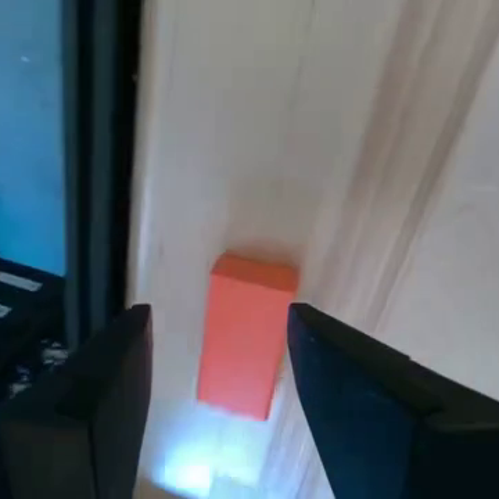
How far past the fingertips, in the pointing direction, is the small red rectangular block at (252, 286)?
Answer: About 4.1 cm.
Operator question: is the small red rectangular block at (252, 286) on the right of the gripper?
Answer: Yep.
